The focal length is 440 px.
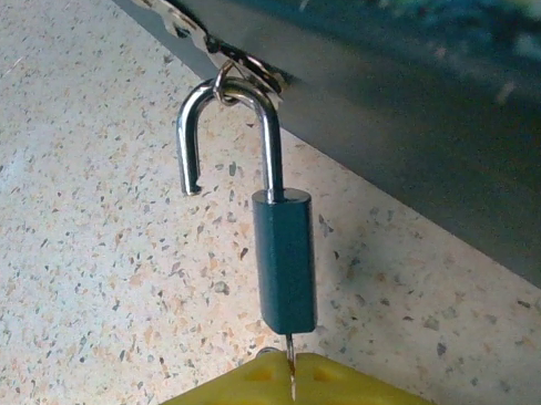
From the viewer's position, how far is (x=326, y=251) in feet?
0.370

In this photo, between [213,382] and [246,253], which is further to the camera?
[246,253]

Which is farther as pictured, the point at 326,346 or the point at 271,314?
the point at 326,346

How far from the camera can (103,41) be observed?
0.729 feet

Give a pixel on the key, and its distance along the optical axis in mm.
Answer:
(289, 348), 87 mm

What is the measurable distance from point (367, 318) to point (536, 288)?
36 mm

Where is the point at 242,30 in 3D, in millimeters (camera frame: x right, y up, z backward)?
(-4, 27, -68)

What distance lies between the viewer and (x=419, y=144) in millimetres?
62

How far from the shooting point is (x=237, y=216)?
0.437 ft

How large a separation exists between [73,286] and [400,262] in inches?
4.84

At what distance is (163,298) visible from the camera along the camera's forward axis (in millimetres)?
137

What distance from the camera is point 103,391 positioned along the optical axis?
13.7 cm

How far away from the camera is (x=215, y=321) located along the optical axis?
12.3cm

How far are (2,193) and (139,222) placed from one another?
0.109 meters

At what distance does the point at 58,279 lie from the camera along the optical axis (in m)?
0.171

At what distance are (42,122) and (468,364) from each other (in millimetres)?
223

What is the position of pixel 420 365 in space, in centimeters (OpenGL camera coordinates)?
(3.2, -3.5, -9.0)

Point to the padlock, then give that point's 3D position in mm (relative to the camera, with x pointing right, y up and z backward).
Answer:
[284,261], at (3, -11, -82)

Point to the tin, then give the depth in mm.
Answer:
(465, 91), 40 mm

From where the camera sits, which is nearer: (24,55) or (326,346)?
(326,346)
